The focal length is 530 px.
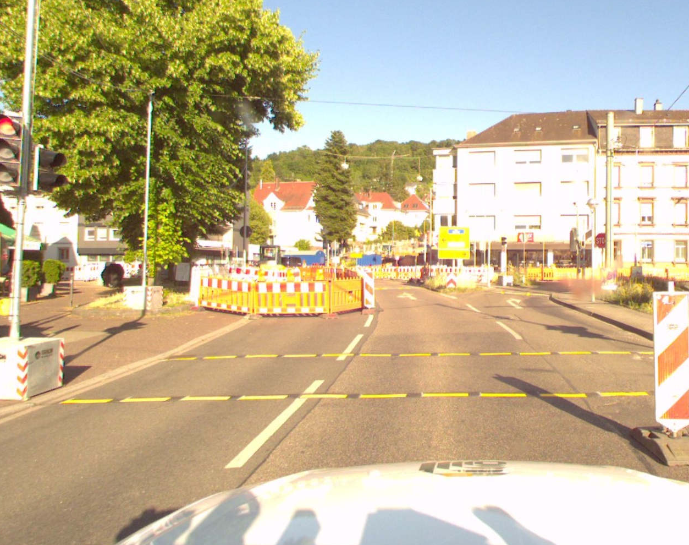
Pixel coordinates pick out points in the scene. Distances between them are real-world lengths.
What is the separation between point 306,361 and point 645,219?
43810 millimetres

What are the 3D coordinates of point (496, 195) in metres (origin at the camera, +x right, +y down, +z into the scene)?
(14.15, -6.95, 47.18)

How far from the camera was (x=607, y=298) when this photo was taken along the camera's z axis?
17.9 m

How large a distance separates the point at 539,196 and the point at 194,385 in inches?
1733

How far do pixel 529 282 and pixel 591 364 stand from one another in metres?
26.3

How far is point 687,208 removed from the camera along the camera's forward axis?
1638 inches

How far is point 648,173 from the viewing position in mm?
42546

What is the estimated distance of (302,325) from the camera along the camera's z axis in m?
13.9

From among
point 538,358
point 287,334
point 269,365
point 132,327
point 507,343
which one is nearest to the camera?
point 538,358

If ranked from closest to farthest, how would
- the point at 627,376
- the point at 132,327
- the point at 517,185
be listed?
the point at 627,376 → the point at 132,327 → the point at 517,185

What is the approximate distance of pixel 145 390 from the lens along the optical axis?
7.39 m

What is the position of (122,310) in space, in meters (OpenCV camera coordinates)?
(-5.69, 0.98, 15.95)

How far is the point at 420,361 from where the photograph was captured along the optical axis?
8.20m

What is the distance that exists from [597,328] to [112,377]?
30.5ft

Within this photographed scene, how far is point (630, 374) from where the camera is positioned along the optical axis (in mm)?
6528

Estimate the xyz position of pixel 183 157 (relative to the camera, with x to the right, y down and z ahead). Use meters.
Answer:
(-4.73, -3.54, 17.88)

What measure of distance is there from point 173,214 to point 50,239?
5889 centimetres

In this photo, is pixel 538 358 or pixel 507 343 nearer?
pixel 538 358

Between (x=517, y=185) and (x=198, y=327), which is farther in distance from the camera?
(x=517, y=185)

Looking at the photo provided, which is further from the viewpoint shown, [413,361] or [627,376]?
[413,361]

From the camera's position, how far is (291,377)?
761 centimetres

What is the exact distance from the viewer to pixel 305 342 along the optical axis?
10.9 meters

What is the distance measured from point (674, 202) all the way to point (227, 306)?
135 ft
